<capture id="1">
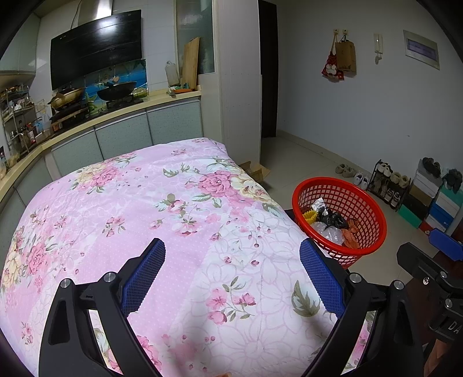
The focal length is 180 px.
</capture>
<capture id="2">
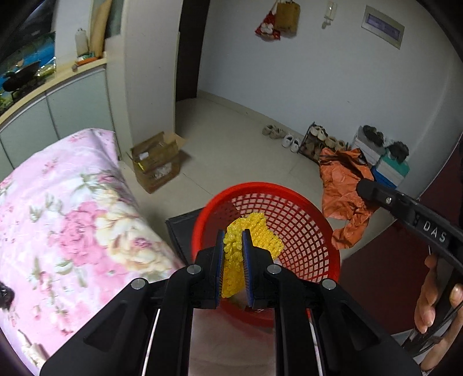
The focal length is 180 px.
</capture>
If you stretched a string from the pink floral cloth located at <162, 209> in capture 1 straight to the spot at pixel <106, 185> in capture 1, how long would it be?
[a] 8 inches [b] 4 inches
[a]
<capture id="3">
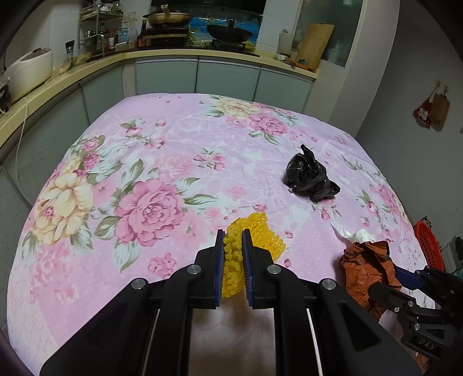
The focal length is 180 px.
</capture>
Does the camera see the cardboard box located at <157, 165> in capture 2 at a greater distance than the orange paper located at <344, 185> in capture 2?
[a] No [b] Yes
[b]
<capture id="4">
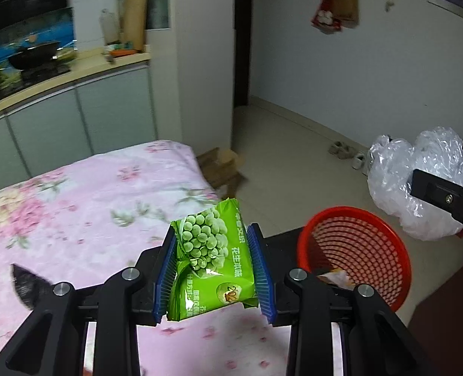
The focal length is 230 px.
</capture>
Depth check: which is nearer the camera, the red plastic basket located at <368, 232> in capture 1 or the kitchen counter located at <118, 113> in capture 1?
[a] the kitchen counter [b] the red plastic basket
[b]
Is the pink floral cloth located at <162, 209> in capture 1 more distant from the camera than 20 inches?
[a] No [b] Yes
[a]
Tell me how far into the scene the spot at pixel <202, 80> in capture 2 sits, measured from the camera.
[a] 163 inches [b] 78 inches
[b]
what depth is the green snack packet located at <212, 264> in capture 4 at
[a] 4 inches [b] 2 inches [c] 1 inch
[a]
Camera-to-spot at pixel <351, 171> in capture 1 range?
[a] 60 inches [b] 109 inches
[a]
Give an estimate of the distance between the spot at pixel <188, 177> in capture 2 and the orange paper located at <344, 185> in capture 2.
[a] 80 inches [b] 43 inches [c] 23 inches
[b]
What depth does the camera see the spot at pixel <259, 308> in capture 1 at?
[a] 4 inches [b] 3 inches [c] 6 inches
[c]
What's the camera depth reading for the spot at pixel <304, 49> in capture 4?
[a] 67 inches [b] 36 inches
[a]
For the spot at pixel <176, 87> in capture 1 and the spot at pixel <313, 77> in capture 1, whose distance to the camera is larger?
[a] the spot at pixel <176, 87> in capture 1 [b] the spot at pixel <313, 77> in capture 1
[b]
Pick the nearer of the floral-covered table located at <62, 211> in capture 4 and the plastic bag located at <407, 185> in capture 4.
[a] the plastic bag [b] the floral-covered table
[a]
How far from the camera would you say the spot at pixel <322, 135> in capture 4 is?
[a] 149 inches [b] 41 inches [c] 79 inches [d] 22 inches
[c]
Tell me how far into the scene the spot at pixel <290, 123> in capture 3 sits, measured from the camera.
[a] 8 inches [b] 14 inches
[b]
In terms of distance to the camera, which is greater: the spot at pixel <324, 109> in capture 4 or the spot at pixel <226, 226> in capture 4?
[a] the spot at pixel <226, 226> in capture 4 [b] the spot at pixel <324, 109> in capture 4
[b]
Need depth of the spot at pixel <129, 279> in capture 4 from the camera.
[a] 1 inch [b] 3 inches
[b]
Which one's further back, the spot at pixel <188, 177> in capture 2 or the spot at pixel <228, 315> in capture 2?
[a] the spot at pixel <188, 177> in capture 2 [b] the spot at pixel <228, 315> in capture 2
[a]
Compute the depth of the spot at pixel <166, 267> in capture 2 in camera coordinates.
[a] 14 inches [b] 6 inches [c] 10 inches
[b]
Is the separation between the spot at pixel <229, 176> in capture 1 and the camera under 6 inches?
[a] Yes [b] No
[b]
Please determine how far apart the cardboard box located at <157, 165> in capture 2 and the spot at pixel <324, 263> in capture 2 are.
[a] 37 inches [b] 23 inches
[a]
